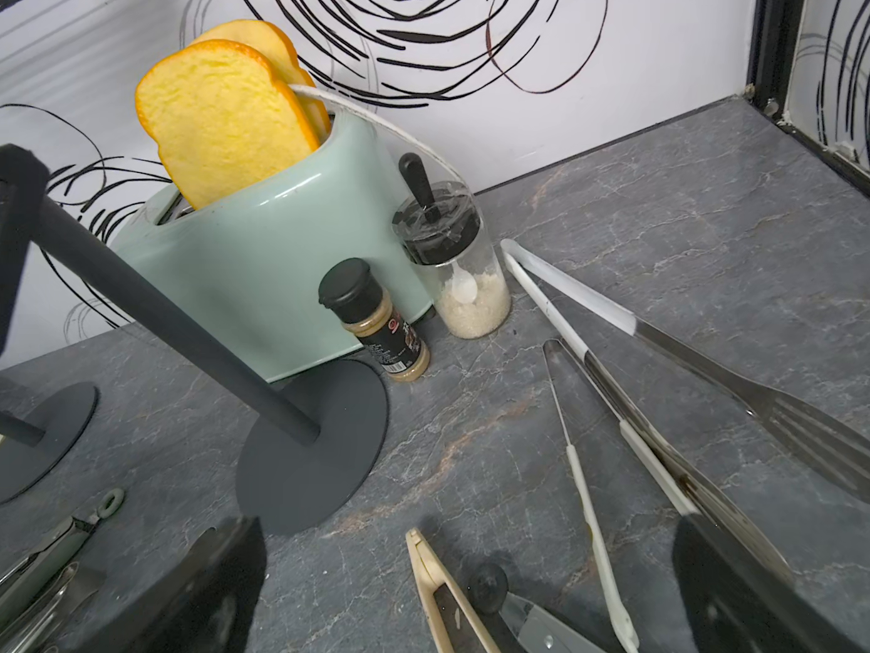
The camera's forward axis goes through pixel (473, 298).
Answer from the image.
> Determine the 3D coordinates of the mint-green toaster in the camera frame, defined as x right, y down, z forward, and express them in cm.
(-16.4, -2.6, 30.2)
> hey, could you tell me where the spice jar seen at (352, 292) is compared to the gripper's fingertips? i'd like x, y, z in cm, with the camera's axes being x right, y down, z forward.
(-7.8, -5.4, 18.8)
